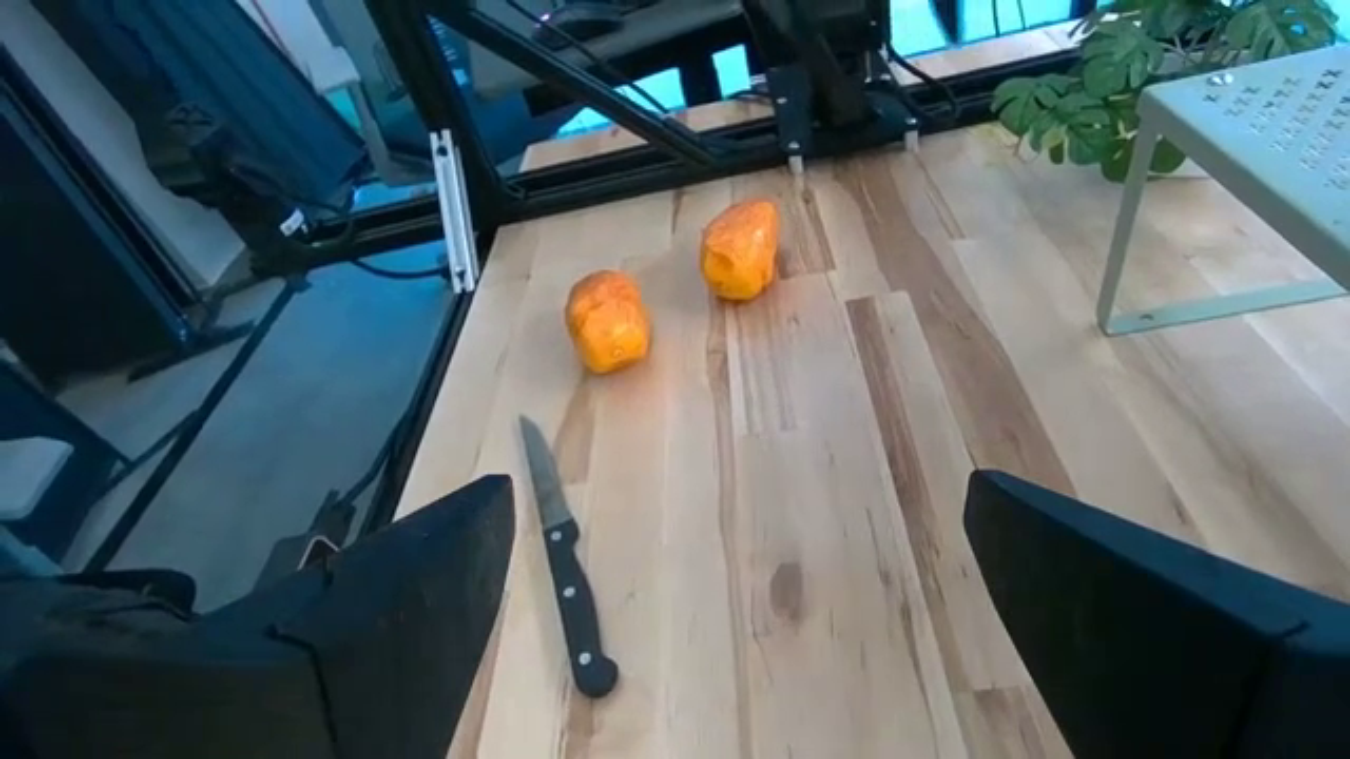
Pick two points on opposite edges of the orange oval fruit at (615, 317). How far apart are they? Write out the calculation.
Actual span: about 5.3 cm
Edges: (571, 332), (643, 309)
Apparent span = sqrt((643 - 571)^2 + (332 - 309)^2) = 76 px
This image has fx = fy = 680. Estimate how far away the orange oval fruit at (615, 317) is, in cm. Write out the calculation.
Depth = focal length * actual span / apparent span = 680 * 5.3 / 76 = 47.4 cm
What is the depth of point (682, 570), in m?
0.369
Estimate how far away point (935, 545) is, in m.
0.347
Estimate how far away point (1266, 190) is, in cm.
25.3
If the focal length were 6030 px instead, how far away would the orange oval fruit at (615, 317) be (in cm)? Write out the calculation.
Depth = focal length * actual span / apparent span = 6030 * 5.3 / 76 = 420.5 cm
